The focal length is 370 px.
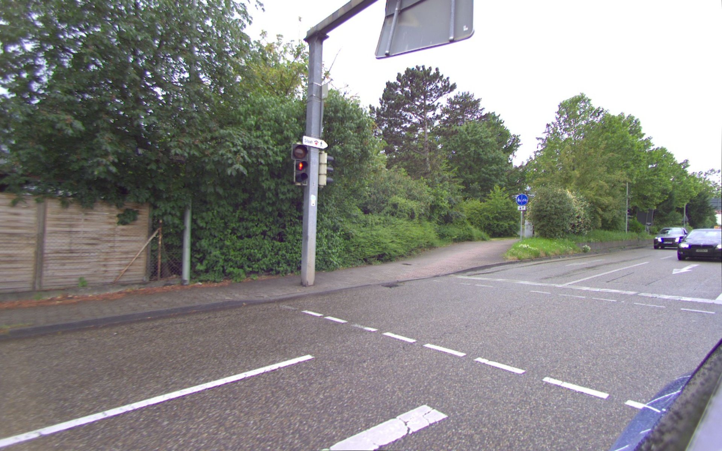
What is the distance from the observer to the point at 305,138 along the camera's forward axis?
903cm

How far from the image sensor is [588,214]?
2321cm

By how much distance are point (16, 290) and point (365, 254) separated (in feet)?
30.8

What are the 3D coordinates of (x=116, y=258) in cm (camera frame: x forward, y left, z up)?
(801, 516, -76)

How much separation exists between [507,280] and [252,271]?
6981mm

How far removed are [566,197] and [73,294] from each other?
22884 mm

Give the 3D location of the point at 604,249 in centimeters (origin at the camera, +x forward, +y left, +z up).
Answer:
(2326, -1545, -170)

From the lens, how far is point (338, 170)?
10.6 metres

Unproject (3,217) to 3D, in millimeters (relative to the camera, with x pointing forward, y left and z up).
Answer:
(6833, 6456, 75)

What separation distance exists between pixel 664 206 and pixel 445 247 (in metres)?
33.4

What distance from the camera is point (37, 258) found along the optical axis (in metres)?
7.15

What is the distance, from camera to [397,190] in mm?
19187

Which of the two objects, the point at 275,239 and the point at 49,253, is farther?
the point at 275,239

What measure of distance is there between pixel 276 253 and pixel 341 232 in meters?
2.60

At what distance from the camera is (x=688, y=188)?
44.8 meters

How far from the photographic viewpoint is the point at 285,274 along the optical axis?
33.9 ft

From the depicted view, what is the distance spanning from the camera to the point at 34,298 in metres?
6.96

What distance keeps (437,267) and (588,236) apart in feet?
51.6

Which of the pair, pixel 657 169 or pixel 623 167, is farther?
pixel 657 169

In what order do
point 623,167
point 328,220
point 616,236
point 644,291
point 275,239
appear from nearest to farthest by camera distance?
point 644,291 < point 275,239 < point 328,220 < point 616,236 < point 623,167

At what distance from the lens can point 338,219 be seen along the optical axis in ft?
41.7

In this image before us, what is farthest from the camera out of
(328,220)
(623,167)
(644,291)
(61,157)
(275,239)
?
(623,167)
